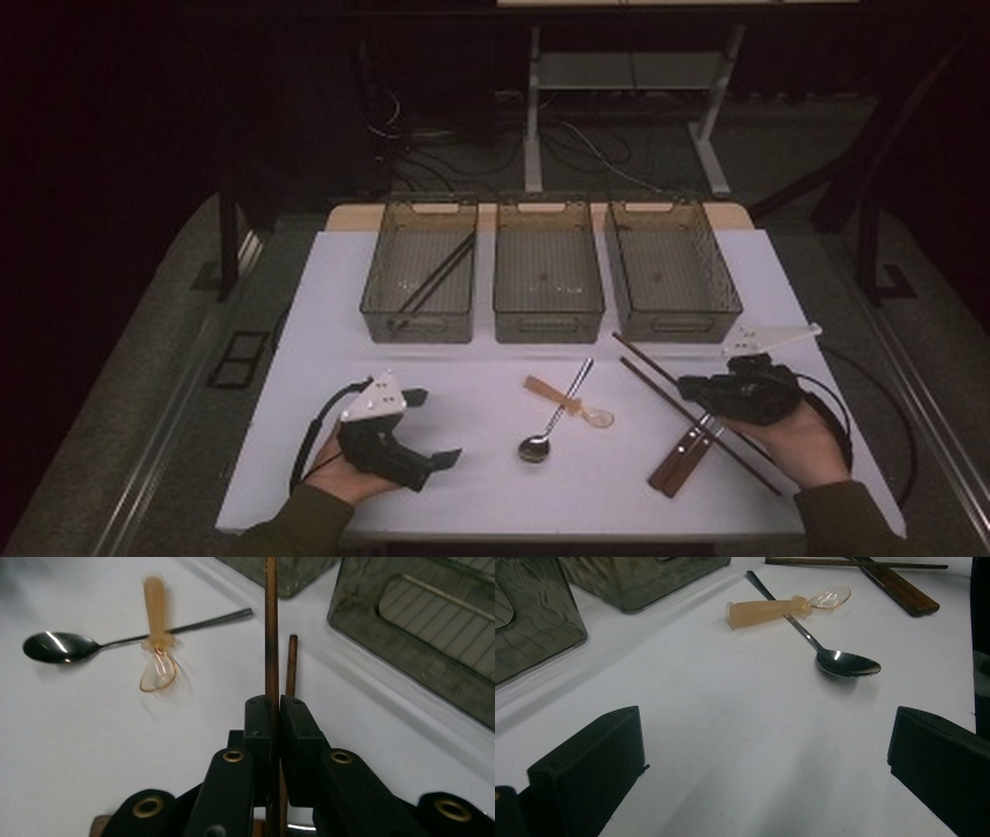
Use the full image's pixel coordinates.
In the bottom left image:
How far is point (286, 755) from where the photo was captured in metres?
0.082

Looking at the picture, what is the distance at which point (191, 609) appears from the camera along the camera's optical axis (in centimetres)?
22.8

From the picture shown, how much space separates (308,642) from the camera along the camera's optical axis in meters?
0.197

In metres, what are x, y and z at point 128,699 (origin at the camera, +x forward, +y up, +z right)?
(0.189, -0.002, -0.089)

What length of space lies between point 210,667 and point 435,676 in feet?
0.494

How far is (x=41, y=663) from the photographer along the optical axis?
0.706 ft

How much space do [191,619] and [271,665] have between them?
0.446 feet

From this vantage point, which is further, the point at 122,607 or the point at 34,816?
the point at 122,607

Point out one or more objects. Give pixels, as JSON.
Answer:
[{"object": "brown chopstick", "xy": [271, 627]}]

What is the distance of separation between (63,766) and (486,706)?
26.4 cm

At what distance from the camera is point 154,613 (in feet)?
0.705

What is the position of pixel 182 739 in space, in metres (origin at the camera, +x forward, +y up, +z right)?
(0.170, -0.029, -0.043)

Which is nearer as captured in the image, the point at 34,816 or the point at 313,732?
the point at 313,732

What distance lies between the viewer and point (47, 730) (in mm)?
184

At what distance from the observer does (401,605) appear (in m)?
0.203

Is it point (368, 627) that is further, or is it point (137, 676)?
point (137, 676)

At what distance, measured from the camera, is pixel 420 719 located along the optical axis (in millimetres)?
161
